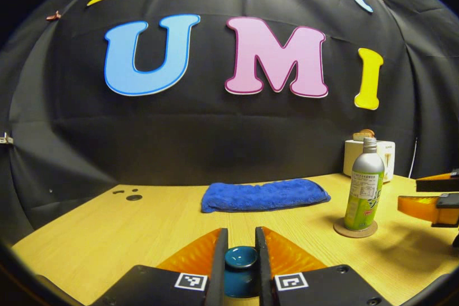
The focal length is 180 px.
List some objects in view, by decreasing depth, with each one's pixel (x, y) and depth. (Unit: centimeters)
- white box: [353, 149], 64.3 cm
- yellow letter I: [367, 98], 63.6 cm
- pink letter M: [255, 41], 51.2 cm
- blue towel: [298, 192], 49.1 cm
- blue letter U: [122, 76], 43.3 cm
- round cork coaster: [339, 227], 30.0 cm
- green aluminum bottle: [367, 173], 25.9 cm

